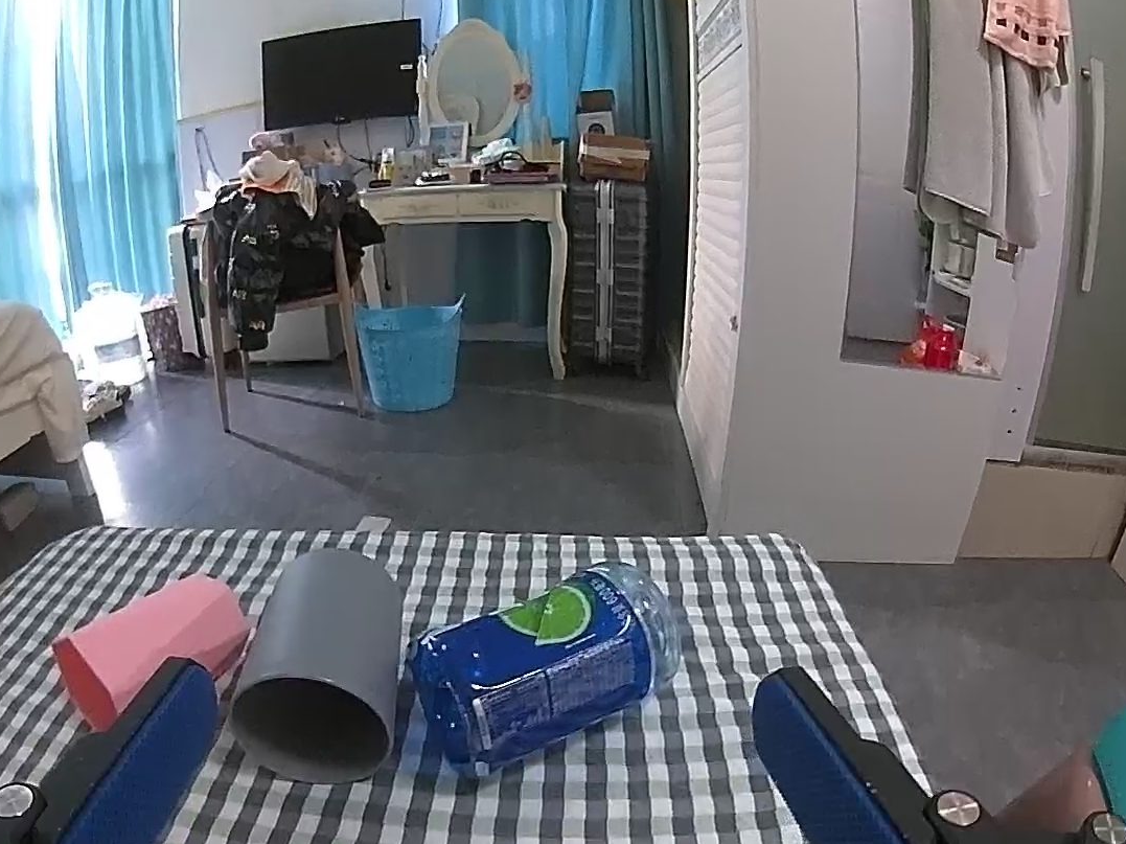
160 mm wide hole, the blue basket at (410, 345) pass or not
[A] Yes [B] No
B
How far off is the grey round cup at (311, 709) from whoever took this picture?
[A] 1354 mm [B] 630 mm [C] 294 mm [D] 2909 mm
C
